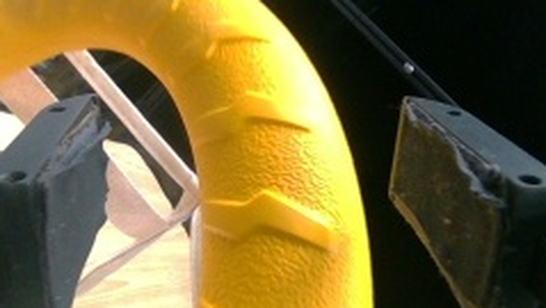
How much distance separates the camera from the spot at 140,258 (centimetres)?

51.6

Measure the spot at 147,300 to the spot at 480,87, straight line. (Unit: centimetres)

97.3

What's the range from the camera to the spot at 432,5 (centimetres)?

127.8

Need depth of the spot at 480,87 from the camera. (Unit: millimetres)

1189

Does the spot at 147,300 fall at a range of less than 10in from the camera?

no

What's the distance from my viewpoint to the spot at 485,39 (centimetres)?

120.3

